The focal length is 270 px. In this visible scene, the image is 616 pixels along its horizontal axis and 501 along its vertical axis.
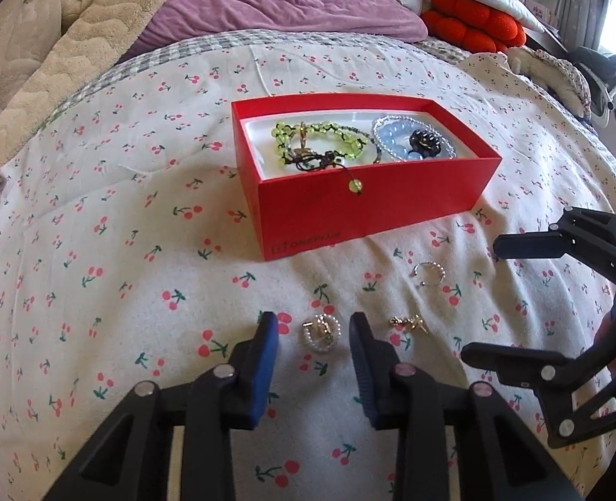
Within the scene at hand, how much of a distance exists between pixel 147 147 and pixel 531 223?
0.353 metres

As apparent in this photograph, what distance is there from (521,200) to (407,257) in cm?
15.5

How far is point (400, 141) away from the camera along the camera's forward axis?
17.3 cm

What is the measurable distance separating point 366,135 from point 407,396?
15.9 centimetres

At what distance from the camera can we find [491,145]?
25.4 cm

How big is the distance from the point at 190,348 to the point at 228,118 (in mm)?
204

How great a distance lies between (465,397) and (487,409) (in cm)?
1.1

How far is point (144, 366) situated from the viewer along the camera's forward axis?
0.103 m

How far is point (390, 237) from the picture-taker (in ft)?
0.548

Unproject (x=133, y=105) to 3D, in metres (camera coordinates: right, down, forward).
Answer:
(-0.203, -0.169, 0.227)

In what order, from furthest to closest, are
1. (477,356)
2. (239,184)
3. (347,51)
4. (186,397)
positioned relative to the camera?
(347,51)
(239,184)
(477,356)
(186,397)

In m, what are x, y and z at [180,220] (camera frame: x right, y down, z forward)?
(-0.078, -0.018, 0.149)

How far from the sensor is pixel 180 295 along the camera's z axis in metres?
0.127

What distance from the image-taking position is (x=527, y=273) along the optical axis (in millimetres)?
154

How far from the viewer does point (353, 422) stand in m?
0.103

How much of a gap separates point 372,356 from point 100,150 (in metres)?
0.274

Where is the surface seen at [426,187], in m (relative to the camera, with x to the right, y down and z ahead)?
(0.071, -0.038, 0.147)

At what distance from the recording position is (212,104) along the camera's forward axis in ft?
0.814

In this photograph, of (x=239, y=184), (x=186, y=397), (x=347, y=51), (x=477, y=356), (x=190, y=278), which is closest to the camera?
(x=186, y=397)

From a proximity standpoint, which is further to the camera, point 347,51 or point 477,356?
point 347,51

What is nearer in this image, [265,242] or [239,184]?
[265,242]

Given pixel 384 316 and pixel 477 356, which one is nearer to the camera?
pixel 477 356

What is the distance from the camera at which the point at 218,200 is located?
16.9cm
